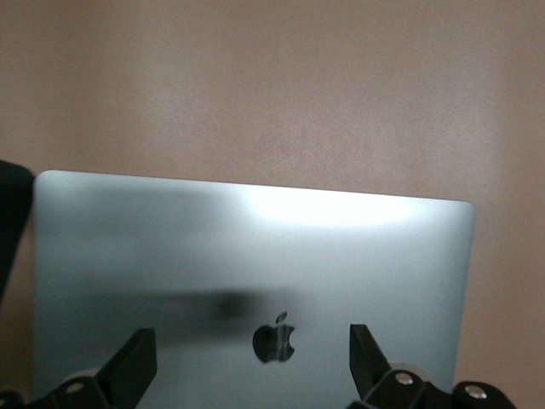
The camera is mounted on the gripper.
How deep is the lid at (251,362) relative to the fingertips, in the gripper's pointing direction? 0.064 m.
